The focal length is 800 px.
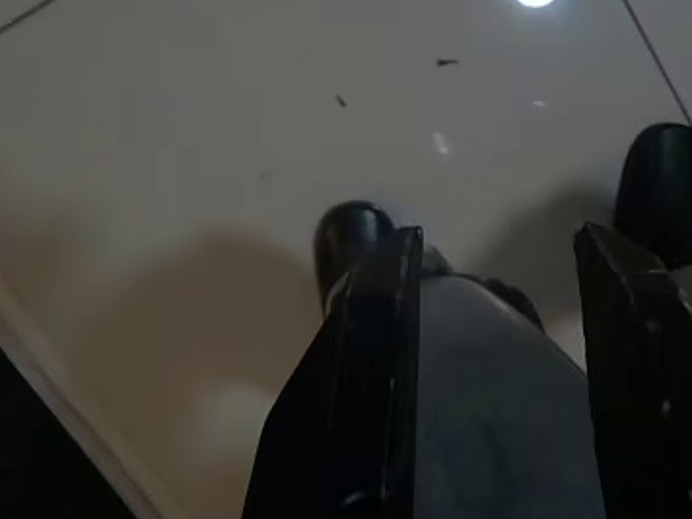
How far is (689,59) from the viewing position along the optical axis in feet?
2.057

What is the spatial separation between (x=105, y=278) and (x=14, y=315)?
0.236 feet

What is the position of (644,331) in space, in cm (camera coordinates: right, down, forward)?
(3.2, 0.8, 8.2)

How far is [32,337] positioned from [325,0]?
34.1 cm

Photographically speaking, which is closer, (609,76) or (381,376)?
(381,376)

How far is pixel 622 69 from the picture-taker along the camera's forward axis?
0.624 metres

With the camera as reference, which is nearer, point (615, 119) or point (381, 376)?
point (381, 376)

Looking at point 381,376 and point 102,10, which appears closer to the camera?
point 381,376

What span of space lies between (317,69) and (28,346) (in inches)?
12.06

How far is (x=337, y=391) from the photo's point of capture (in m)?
0.079

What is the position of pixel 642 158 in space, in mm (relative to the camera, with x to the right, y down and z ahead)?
(245, -83, 628)

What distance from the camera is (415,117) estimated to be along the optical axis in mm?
622

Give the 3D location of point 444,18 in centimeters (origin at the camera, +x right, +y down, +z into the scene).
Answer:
(7.7, -19.0, 60.9)

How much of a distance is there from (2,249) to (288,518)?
2.024 feet

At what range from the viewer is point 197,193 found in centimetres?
63.1

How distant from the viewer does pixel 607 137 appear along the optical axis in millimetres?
636

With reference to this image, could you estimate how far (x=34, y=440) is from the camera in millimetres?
669

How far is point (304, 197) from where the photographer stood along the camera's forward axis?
0.634m

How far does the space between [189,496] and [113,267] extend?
0.642ft

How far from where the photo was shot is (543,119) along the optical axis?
0.627 m
